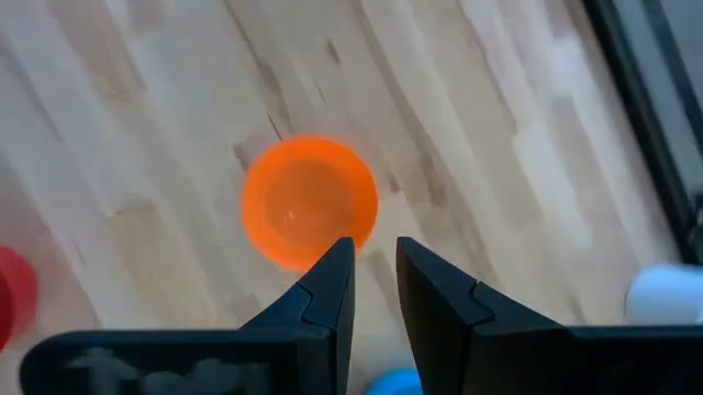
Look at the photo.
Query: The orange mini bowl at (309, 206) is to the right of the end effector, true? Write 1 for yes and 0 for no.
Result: 0
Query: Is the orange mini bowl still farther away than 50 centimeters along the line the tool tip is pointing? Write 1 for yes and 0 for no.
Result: 0
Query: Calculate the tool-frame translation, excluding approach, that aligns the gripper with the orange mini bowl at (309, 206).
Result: left 5.1 centimeters; down 7.6 centimeters
